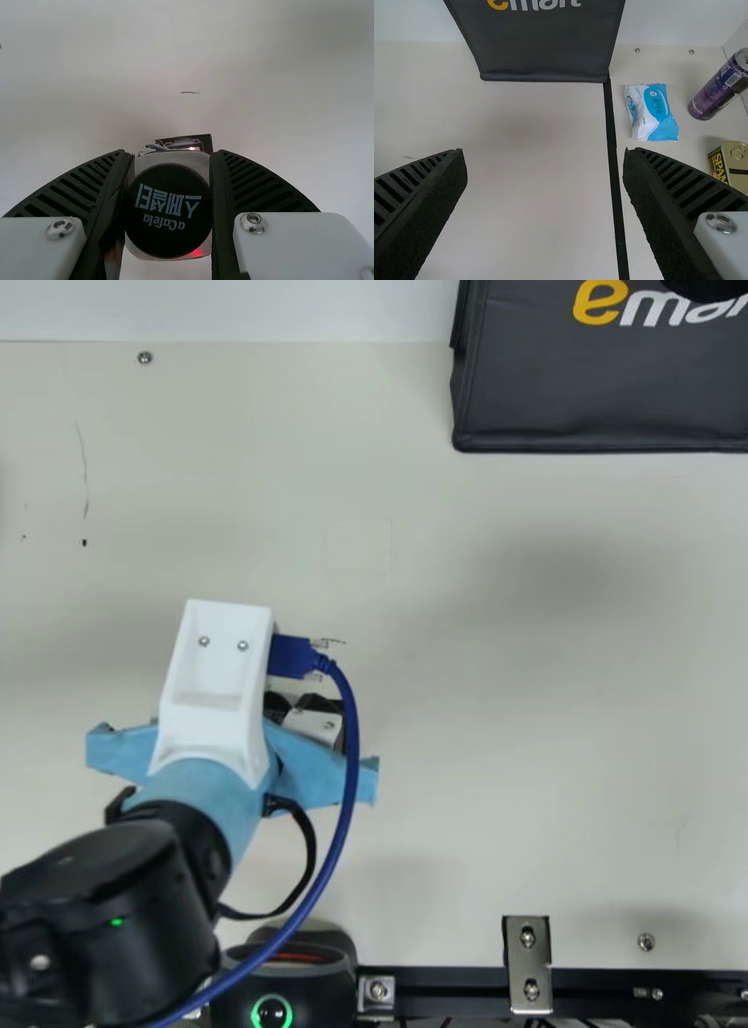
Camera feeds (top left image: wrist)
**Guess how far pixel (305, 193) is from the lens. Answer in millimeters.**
279 millimeters

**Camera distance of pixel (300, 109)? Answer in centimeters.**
29.5 centimeters

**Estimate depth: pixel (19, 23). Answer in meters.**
0.304 meters

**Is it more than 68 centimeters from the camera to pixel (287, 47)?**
no

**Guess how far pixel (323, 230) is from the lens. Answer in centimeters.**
6.5 centimeters

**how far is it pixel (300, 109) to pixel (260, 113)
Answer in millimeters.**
53 millimeters

